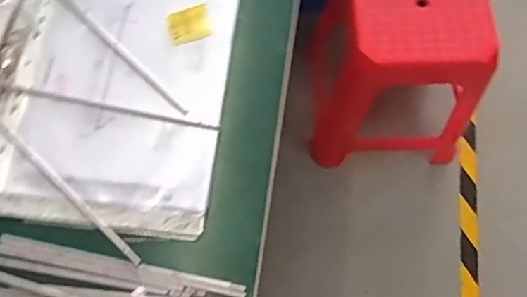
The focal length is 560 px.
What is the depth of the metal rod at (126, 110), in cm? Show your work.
Edge pixels: (8, 87), (219, 129)
Physical size: about 24.4 cm
Size in pixels = sqrt((219 - 8)^2 + (129 - 87)^2) = 215 px
Distance = focal length * physical size / size in pixels = 560 * 24.4 / 215 = 63.6 cm
